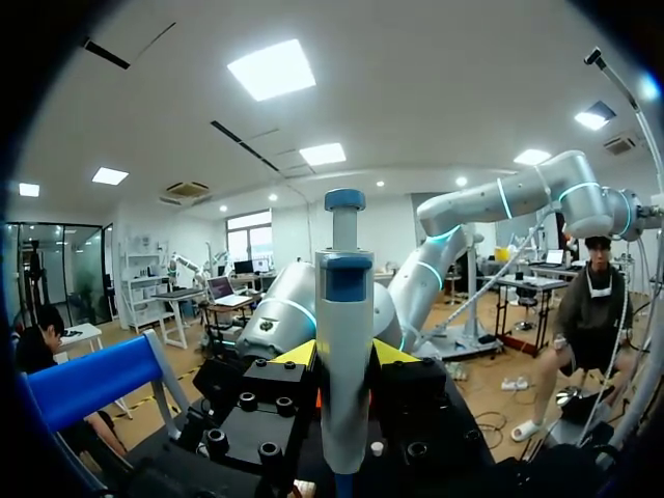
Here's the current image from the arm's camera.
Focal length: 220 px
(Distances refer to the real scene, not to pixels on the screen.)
### Please determine how far apart the spot at column 191, row 161 and the spot at column 514, row 172 are. Reply in plain English.
Roughly 5.73 meters in a straight line.

### which of the pipette @ column 346, row 343 and the spot at column 476, row 150 does the camera see from farther away
Reply in plain English.
My answer is the spot at column 476, row 150.

### Give me the range from the camera to the spot at column 403, row 98. Reply in plain English.
Close to 1.73 meters.

### Tell me how far into the scene the spot at column 191, row 161 sits, measured from the camera. Reply in plain English.
2.33 meters or so.

### How far away does the spot at column 514, row 172 sit from the point where this was shot? Reply in plain English.
Somewhere near 3.24 meters.

